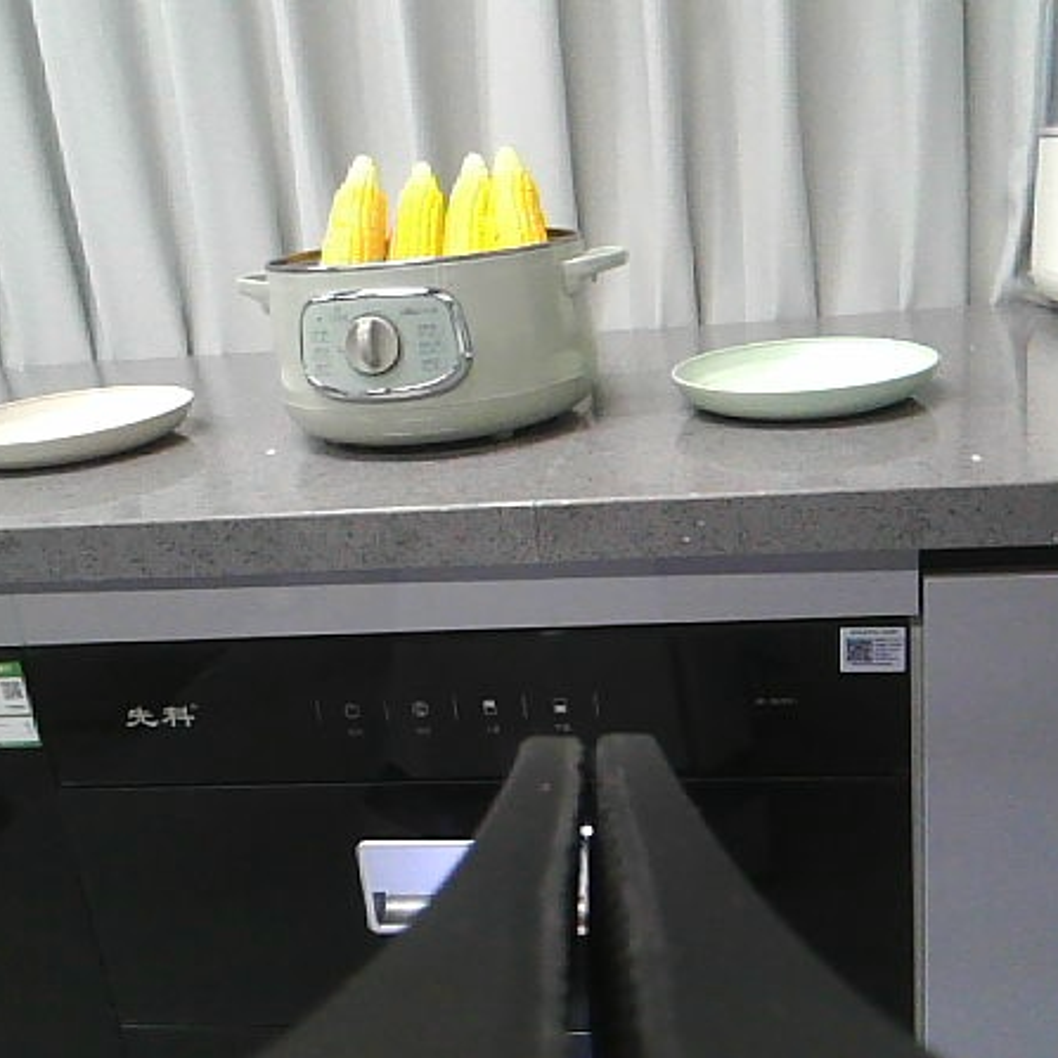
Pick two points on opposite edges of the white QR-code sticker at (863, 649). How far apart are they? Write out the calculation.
True span ≈ 4.0 cm
Opposite edges: (841, 649), (905, 649)
Apparent span = 905 - 841 = 64 px
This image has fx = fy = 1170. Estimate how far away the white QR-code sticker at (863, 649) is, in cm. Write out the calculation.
Depth = focal length · true span / apparent span = 1170 · 4.0 / 64 = 73.1 cm
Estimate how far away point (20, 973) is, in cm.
89.2
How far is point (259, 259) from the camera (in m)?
1.383
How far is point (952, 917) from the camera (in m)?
0.827
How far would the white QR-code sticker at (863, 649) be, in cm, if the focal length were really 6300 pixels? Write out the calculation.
Depth = focal length · true span / apparent span = 6300 · 4.0 / 64 = 393.8 cm
